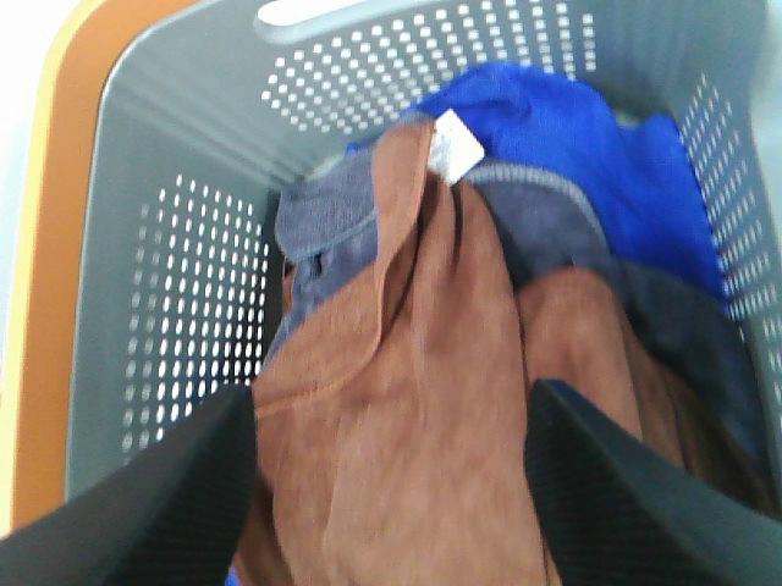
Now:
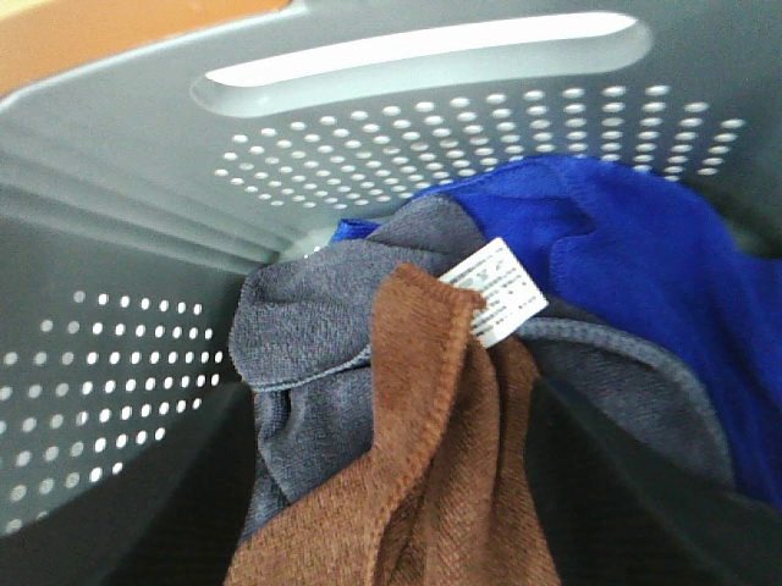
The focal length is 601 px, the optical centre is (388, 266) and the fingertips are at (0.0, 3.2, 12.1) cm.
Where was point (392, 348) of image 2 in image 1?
[386, 177]
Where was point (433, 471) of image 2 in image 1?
[412, 238]
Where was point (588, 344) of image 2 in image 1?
[514, 181]
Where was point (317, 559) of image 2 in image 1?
[347, 322]
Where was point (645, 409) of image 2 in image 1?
[550, 216]
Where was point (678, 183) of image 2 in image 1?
[575, 79]
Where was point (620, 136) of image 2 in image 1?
[525, 40]
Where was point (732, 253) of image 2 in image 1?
[613, 124]
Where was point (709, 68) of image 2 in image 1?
out of view
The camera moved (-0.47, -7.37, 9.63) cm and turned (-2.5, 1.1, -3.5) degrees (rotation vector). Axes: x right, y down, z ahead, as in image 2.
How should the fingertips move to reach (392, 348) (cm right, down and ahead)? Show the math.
Same point in image 1: (386, 177)
Lens distortion: small
Without the rotation = (386, 177) rotated by (2.5, -1.1, 3.5) degrees = (381, 150)
Shift in y = 150 − 348 = -198 px
Pixels from centre = 150 − 266 = -116 px
Depth = (focal length × move down − pixels from centre × move ahead) ÷ shift = (601 × (-7.37) − (-116) × 9.63) ÷ (-198) = (-4429.37 − (-1117.08)) ÷ (-198) = -3312.29 ÷ (-198) = 16.7 cm
Right of the camera = (x − centre x) × depth ÷ focal length = (392 − 388) × 16.7 ÷ 601 = 0.1 cm
Down from the camera = (y − centre y) × depth ÷ focal length = (348 − 266) × 16.7 ÷ 601 = 2.3 cm
Offset = (right, down, depth) − fingertips = (0.1, 2.3, 16.7) − (0.0, 3.2, 12.1) = (0.1, -0.9, 4.6) cm
Between the fingers? no
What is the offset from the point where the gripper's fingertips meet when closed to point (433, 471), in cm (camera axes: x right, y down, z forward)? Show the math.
Same point in image 1: (412, 238)
Lens distortion: small
Without the rotation = (412, 238) rotated by (2.5, -1.1, 3.5) degrees = (403, 213)
Shift in y = 213 − 471 = -258 px
Pixels from centre = 213 − 266 = -53 px
Depth = (focal length × move down − pixels from centre × move ahead) ÷ shift = (601 × (-7.37) − (-53) × 9.63) ÷ (-258) = (-4429.37 − (-510.39)) ÷ (-258) = -3918.98 ÷ (-258) = 15.2 cm
Right of the camera = (x − centre x) × depth ÷ focal length = (433 − 388) × 15.2 ÷ 601 = 1.1 cm
Down from the camera = (y − centre y) × depth ÷ focal length = (471 − 266) × 15.2 ÷ 601 = 5.2 cm
Offset = (right, down, depth) − fingertips = (1.1, 5.2, 15.2) − (0.0, 3.2, 12.1) = (1.1, 2.0, 3.1) cm
Between the fingers? no
